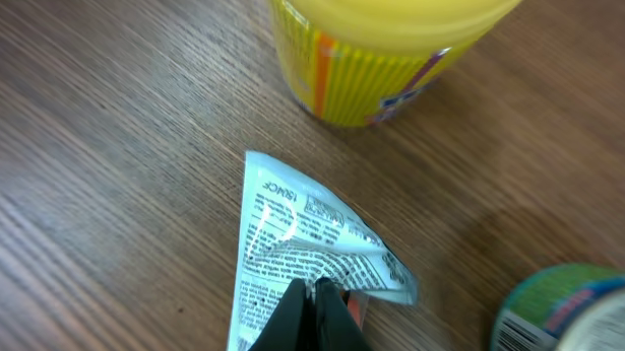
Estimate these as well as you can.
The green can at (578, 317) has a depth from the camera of 10.1 cm.
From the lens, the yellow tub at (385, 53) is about 6.5 cm away.
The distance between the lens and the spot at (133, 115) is 13.7 cm.
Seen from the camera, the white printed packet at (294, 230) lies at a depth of 12.3 cm.
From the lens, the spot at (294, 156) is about 13.6 cm away.
